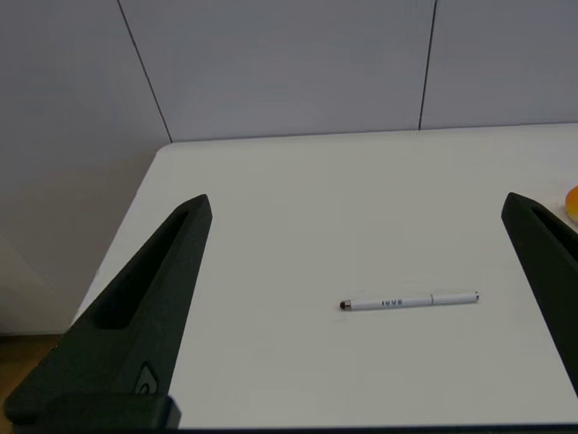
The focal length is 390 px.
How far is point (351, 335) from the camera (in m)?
0.377
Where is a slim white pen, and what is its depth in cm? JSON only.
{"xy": [459, 299], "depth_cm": 39.6}
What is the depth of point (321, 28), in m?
0.518
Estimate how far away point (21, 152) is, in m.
0.634
